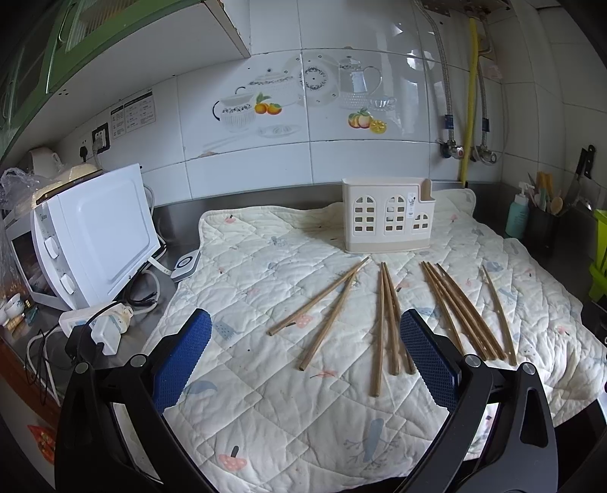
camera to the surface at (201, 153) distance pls 20.9in
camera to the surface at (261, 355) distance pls 10.2in
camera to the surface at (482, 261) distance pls 15.1in
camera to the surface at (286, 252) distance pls 19.5in
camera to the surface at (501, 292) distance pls 11.5in
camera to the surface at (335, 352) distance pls 10.2in
